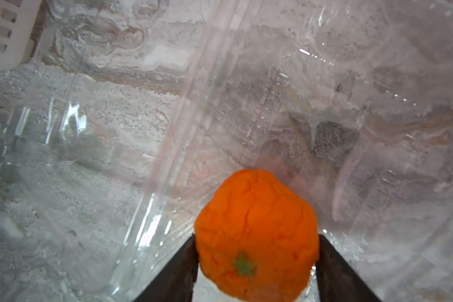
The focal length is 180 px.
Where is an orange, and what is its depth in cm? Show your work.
Position in the image: (255, 208)
Edges: (209, 202), (308, 281)
Apparent size = √((308 - 209)² + (281 - 202)²) = 127 px
Actual size ≈ 5.4 cm
Depth = focal length × actual size / apparent size = 180 × 5.4 / 127 = 7.7 cm
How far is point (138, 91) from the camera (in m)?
0.132
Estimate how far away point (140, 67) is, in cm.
13.1
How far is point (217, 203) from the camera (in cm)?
8.3
